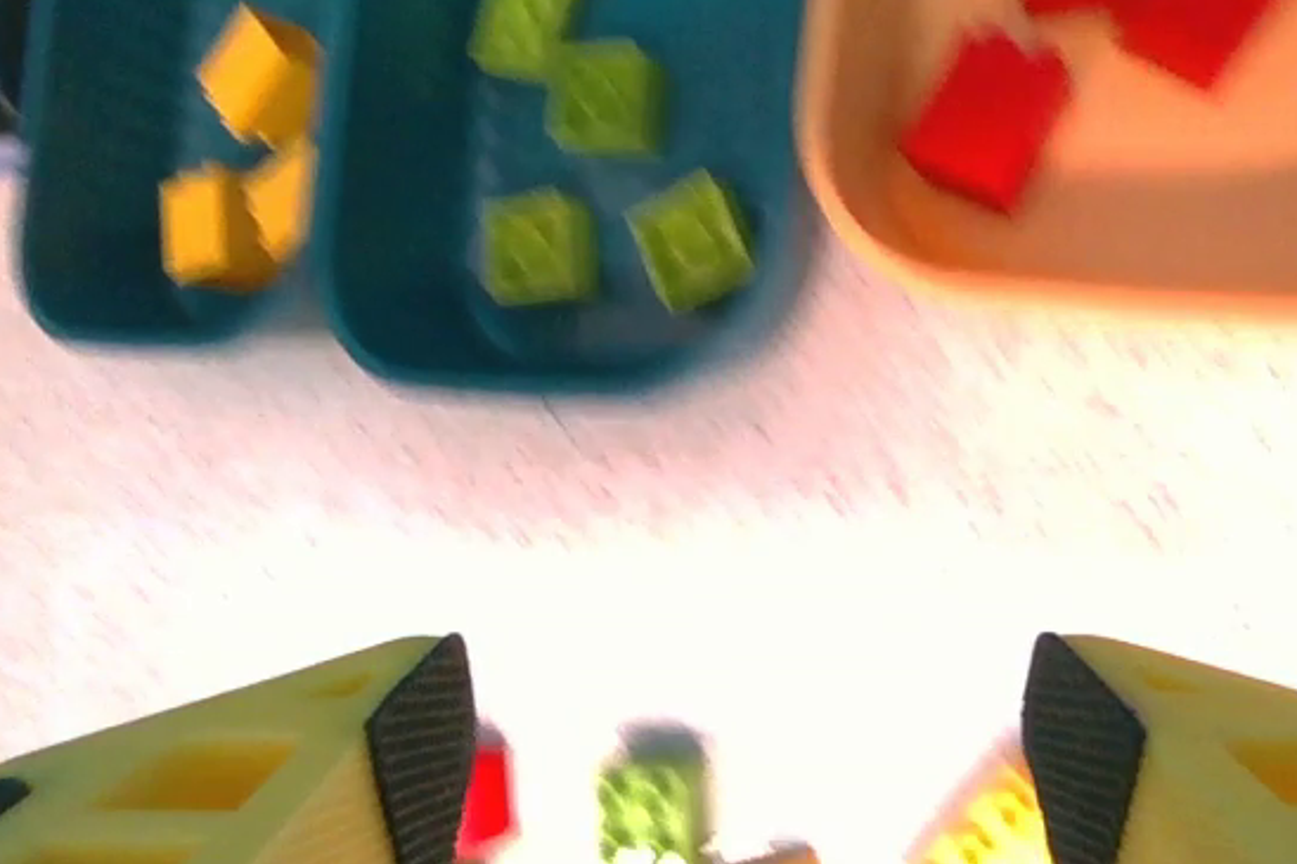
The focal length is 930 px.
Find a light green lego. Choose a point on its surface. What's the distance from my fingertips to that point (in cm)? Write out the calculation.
Where the fingertips would meet: at (748, 682), depth ≈ 9.3 cm
Light green lego: at (654, 813), depth ≈ 28.7 cm
Ahead = object depth - fingertip depth = 28.7 - 9.3 = 19.4 cm
Right of the fingertips ≈ -2.6 cm
Down from the fingertips ≈ 11.3 cm
Straight-line distance = √(ahead² + right² + down²) = √(19.4² + (-2.6)² + 11.3²) = 22.6 cm
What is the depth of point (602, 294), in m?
0.330
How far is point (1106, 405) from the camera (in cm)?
26.6
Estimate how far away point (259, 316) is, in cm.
30.9
